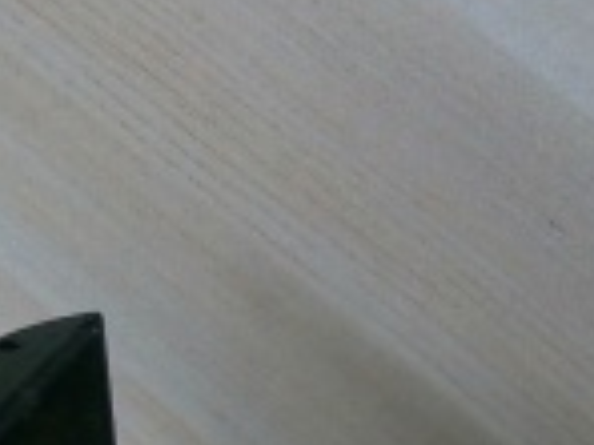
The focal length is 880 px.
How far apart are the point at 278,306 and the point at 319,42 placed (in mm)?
45

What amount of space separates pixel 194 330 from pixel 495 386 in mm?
49

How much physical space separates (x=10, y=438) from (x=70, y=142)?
86mm

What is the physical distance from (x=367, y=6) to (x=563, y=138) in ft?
0.13

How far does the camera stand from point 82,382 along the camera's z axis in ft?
0.29

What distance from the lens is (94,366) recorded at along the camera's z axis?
0.09m

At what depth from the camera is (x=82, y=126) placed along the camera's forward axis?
15.2cm

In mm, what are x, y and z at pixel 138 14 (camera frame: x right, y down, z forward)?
(-26, -35, 154)

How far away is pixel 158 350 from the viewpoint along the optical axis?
14.3 centimetres

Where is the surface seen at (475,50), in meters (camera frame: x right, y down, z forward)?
(0.030, -0.028, 0.145)

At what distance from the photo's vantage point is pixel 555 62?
0.468ft

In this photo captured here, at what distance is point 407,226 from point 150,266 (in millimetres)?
42

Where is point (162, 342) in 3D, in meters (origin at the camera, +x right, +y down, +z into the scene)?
(-0.021, 0.020, 0.143)

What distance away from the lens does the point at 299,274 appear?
142mm

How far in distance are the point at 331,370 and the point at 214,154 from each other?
4.1 centimetres

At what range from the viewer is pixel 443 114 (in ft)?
0.47

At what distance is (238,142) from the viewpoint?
0.15 metres

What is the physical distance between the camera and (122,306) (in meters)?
0.14
